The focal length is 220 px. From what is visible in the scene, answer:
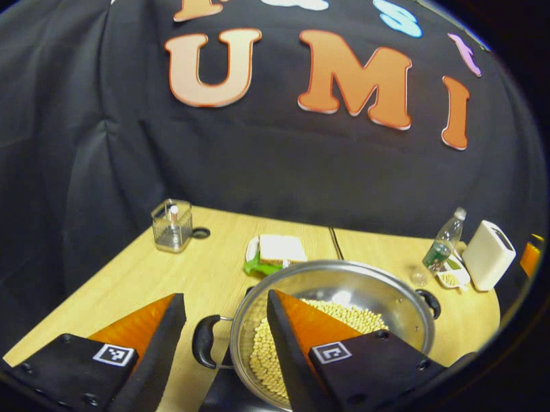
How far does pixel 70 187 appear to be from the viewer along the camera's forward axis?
1.422ft

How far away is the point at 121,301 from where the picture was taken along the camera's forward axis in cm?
29.5

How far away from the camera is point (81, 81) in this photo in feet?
1.141

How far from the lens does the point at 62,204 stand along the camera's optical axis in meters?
0.417

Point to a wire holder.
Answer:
(171, 225)

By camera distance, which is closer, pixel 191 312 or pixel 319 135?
pixel 191 312

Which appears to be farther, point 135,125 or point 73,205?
point 135,125

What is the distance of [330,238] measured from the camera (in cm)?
66.7

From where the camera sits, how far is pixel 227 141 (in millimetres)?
598

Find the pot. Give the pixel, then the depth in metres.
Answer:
(365,295), 0.357 metres

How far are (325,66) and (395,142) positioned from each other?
0.308 metres

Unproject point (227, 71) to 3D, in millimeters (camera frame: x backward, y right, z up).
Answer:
(-478, -105, 425)

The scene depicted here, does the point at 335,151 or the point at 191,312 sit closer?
the point at 191,312

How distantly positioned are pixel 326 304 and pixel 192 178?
603 mm

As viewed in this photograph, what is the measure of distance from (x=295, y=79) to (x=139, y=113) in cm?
51.6

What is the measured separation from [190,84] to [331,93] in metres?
0.403

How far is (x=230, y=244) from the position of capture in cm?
55.3

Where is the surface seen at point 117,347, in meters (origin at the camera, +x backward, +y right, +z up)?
(-0.054, -0.061, -0.074)

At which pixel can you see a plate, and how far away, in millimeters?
[252,250], 516 millimeters

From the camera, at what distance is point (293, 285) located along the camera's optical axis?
1.092 ft
